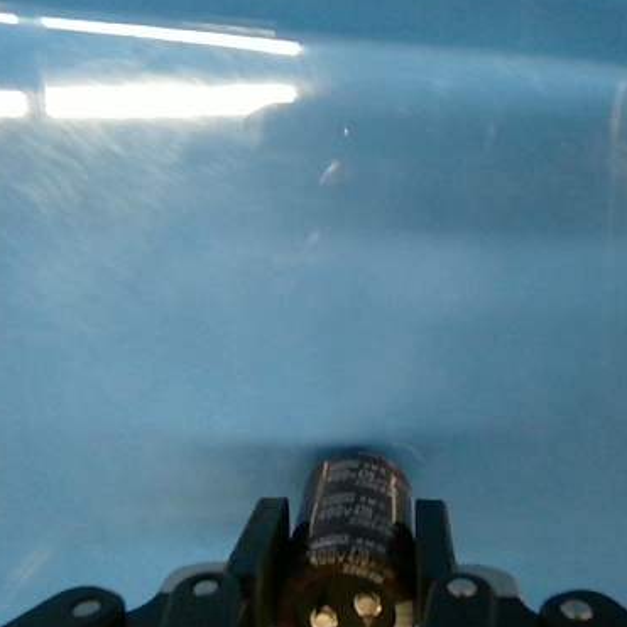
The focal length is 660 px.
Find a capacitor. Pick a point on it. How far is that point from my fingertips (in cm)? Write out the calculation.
Where the fingertips would meet: at (349, 562), depth ≈ 16.4 cm
Capacitor: at (345, 604), depth ≈ 13.1 cm
Forward = object depth − fingertip depth = 13.1 − 16.4 = -3.3 cm
Right of the fingertips ≈ 0.1 cm
Down from the fingertips ≈ -0.4 cm
Distance = √(forward² + right² + down²) = √((-3.3)² + 0.1² + (-0.4)²) = 3.3 cm
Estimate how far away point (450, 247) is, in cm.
16.4
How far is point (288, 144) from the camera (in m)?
0.16
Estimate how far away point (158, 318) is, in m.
0.17
